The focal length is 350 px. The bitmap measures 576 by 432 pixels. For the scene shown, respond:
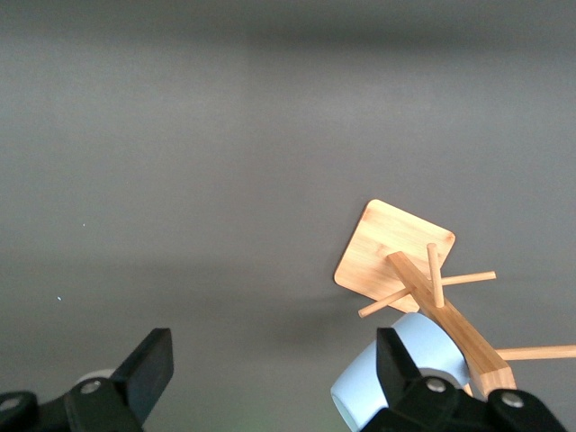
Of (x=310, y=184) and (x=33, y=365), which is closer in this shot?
(x=310, y=184)

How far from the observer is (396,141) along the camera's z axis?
0.58 meters

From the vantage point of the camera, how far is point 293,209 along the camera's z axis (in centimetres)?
60.1

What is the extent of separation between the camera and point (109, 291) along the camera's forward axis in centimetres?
63.6

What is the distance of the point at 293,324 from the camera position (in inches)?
24.92

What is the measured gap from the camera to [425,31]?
55.0 cm

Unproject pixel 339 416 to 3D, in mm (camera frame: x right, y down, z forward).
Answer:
(93, 379, 658)

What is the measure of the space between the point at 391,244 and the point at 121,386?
0.53m

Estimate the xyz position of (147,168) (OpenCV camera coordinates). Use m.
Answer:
(-0.248, -0.084, 0.600)

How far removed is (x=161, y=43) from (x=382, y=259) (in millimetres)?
515

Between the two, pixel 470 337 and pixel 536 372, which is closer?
pixel 470 337

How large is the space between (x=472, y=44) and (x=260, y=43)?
0.34 m

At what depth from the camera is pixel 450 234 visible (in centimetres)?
58.9

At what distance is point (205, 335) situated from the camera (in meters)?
0.64

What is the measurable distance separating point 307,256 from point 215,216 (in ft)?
0.57

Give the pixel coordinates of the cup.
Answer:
[417,358]

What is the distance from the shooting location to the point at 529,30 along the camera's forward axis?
1.786ft

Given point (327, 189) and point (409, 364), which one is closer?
point (409, 364)
